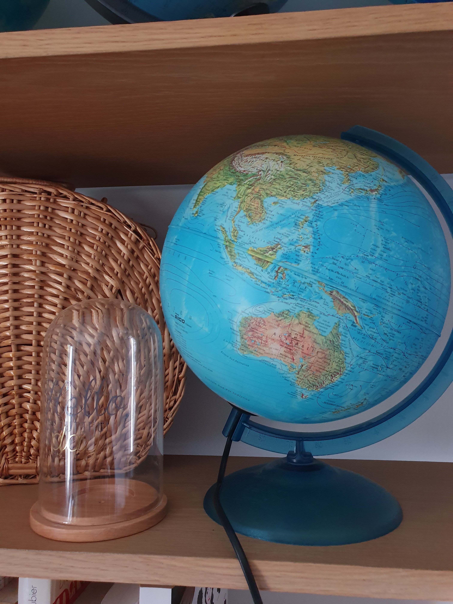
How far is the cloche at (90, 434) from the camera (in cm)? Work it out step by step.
Opposite edges: (98, 299), (98, 540)
True size: about 24.5 cm
Size in the image = 540 - 299 = 241 px
Focal length: about 450 px
Depth = focal length * true size / size in the image = 450 * 24.5 / 241 = 45.7 cm
